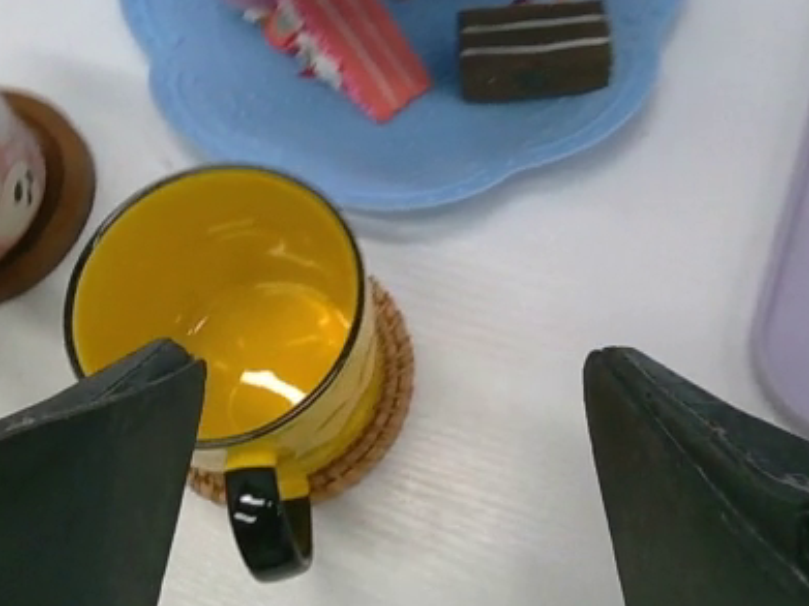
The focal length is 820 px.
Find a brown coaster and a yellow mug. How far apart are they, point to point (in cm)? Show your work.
Brown coaster: at (375, 443), depth ≈ 29.8 cm
Yellow mug: at (228, 259), depth ≈ 29.3 cm
Difference across the image ≈ 8.6 cm
Depth difference = 29.8 - 29.3 = 0.5 cm
Distance = sqrt(difference across the image^2 + depth difference^2) = sqrt(8.6^2 + 0.5^2) = 8.6 cm
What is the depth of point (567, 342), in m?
0.31
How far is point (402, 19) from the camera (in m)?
0.38
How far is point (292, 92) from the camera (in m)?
0.37
